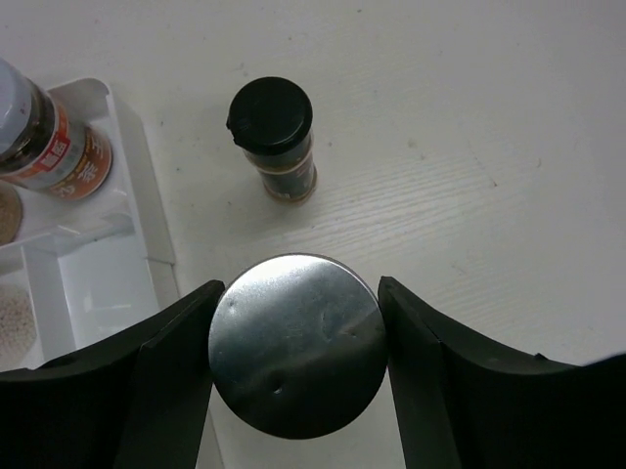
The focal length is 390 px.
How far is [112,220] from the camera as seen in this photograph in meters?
0.255

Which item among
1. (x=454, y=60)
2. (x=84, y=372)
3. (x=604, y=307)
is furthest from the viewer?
(x=454, y=60)

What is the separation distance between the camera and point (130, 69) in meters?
0.306

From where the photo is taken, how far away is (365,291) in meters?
0.112

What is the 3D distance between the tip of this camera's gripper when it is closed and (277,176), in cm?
9.0

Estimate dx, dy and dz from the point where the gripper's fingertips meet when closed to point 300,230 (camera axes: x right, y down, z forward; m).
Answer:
(-0.005, -0.025, 0.130)

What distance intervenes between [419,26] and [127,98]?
23.9 cm

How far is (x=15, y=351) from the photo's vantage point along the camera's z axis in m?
0.268

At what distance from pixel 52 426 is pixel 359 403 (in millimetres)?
74

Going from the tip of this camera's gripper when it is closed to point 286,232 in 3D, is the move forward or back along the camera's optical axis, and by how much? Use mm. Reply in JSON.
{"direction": "forward", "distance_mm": 130}

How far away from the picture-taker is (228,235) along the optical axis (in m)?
0.280

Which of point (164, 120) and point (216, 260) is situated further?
point (164, 120)

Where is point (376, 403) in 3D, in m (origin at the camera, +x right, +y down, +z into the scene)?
(0.041, 0.111, 0.256)

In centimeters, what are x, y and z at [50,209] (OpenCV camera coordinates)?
(-19.9, -2.1, 28.6)

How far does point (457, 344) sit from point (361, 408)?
3.9 cm

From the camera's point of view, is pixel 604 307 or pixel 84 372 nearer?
pixel 84 372

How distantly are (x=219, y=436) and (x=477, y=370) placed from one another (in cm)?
24.1

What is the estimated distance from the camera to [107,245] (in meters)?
0.278

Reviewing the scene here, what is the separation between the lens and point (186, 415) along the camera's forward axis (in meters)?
0.105

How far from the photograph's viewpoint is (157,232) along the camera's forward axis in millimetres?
262

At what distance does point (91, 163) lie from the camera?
26.3cm

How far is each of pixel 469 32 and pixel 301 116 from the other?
20.6 centimetres

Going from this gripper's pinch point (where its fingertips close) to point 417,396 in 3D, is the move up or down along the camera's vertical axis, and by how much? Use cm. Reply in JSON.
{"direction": "down", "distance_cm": 2.0}

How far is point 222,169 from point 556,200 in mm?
246

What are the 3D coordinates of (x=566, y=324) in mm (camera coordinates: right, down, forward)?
(173, 60, 261)

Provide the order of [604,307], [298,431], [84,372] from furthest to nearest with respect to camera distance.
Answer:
[604,307] > [298,431] > [84,372]

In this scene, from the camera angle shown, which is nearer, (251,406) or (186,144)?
(251,406)
